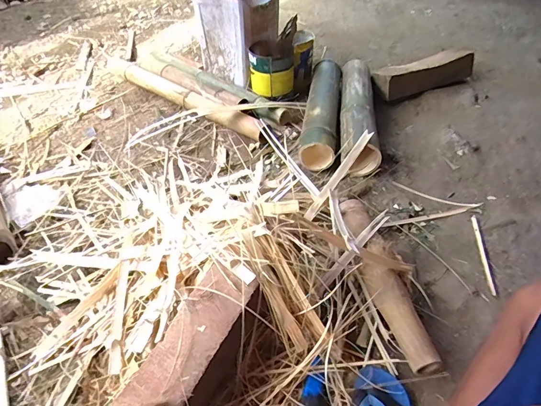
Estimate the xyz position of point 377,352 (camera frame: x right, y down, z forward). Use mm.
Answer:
(230, 320, 793)

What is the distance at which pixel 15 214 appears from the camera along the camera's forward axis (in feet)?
3.60

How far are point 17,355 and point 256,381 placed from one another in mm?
530

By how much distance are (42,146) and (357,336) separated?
1.32 m

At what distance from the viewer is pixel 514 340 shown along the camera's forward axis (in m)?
0.52

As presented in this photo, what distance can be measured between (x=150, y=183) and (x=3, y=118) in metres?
1.03

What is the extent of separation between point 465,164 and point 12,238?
138.2 cm

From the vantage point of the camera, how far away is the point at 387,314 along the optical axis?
79.0 cm

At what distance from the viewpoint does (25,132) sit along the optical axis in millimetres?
1515

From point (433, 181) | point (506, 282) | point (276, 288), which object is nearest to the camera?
point (276, 288)

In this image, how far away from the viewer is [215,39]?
1.56m

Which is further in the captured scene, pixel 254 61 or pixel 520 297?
pixel 254 61

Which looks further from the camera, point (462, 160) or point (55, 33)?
point (55, 33)

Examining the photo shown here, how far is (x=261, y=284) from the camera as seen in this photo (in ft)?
2.31

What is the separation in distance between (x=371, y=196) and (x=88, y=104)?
1.27 m

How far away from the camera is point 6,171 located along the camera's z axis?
1.34m

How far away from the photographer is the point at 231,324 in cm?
66.7

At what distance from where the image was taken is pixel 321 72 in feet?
4.96

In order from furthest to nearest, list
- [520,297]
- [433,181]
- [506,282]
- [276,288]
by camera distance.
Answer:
[433,181], [506,282], [276,288], [520,297]

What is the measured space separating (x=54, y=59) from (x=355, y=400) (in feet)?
7.22

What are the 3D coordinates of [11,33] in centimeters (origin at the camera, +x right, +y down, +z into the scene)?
(-160.2, -104.6, 229.1)

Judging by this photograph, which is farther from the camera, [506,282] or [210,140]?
[210,140]

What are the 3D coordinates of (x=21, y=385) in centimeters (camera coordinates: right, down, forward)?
(-51.8, 37.9, 77.2)
